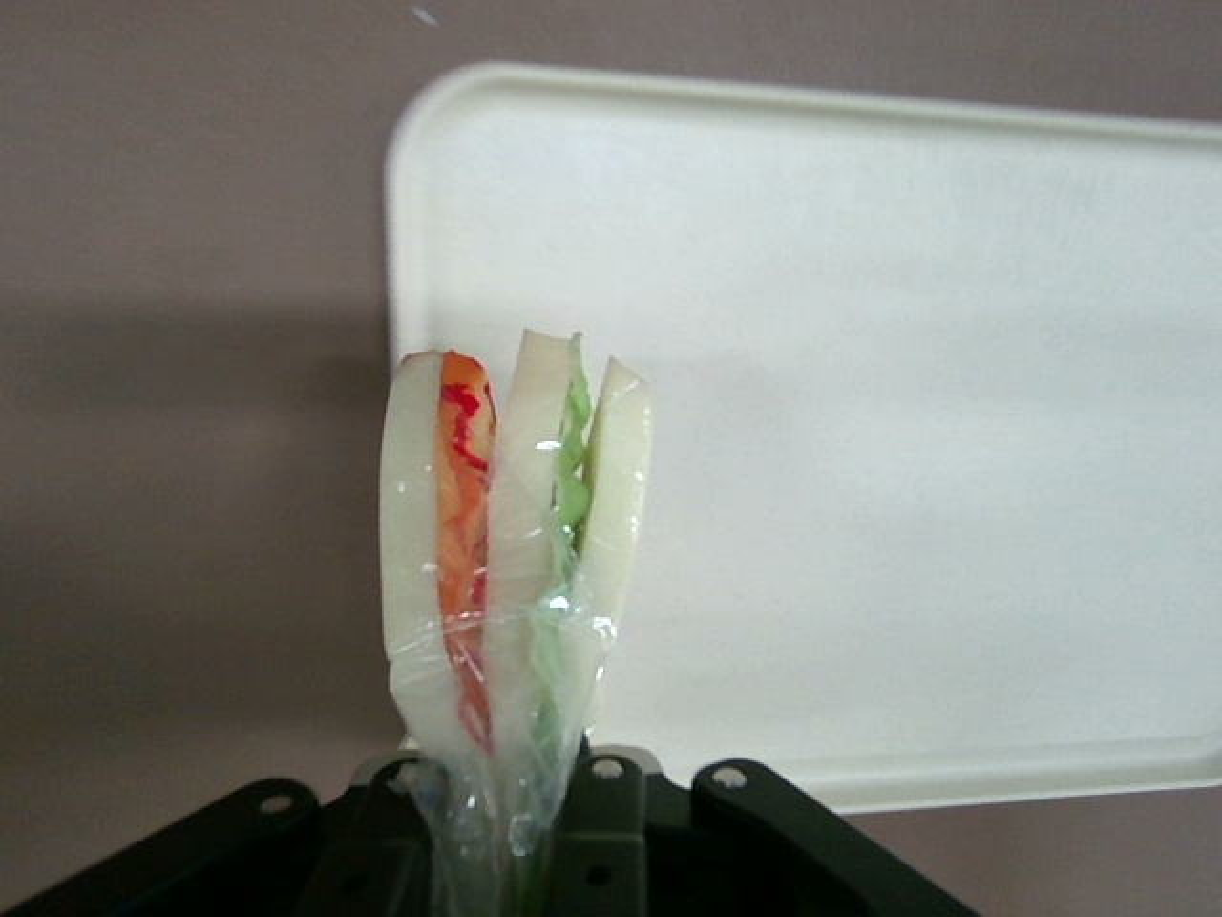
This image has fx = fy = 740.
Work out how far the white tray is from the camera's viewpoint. 11.2 inches
